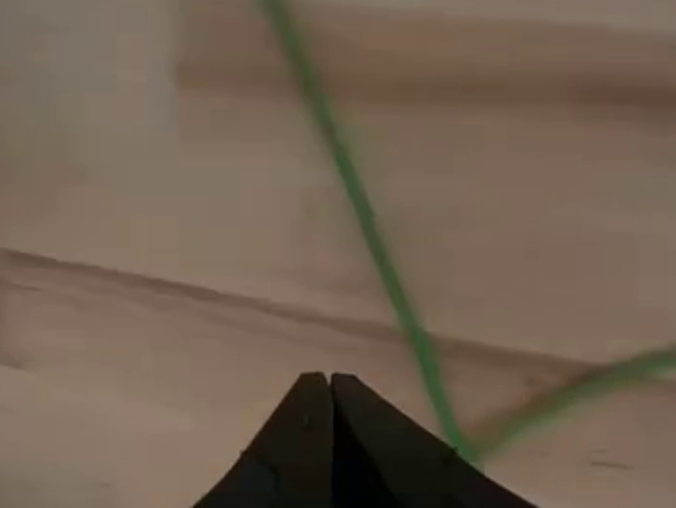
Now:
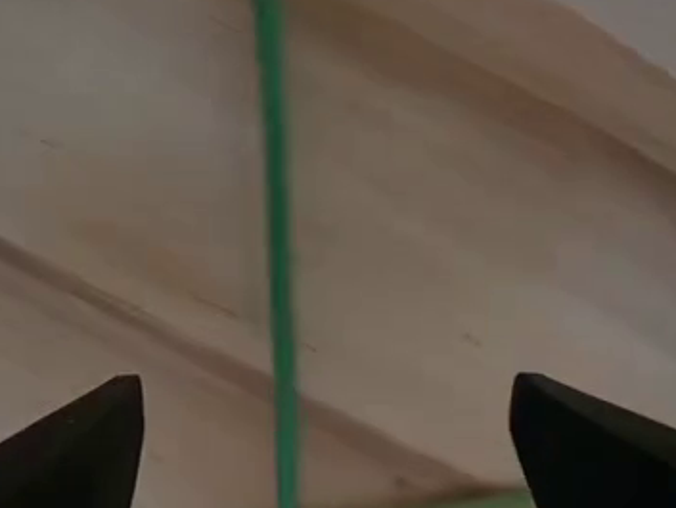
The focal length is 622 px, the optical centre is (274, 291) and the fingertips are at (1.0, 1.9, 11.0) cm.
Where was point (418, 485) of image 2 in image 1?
[545, 381]
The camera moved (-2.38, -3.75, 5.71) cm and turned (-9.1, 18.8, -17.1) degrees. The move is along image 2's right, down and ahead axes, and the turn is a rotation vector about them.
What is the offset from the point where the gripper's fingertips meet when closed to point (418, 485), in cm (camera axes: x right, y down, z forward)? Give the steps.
In image 1: (545, 381)
Lens distortion: small
Without the rotation = (545, 381) rotated by (9.1, -18.8, 17.1) degrees = (305, 319)
Parallax in y = 319 − 485 = -166 px
Pixels from centre = 319 − 291 = 28 px
Depth = (focal length × move down − pixels from centre × move ahead) / parallax = (622 × (-3.75) − 28 × 5.71) / (-166) = (-2332.5 − 159.88) / (-166) = -2492.38 / (-166) = 15.0 cm
Right of the camera = (x − centre x) × depth / focal length = (418 − 274) × 15.0 / 622 = 3.5 cm
Down from the camera = (y − centre y) × depth / focal length = (485 − 291) × 15.0 / 622 = 4.7 cm
Offset = (right, down, depth) − fingertips = (3.5, 4.7, 15.0) − (1.0, 1.9, 11.0) = (2.5, 2.8, 4.0) cm
If I closed now, would that point be between the fingertips? no
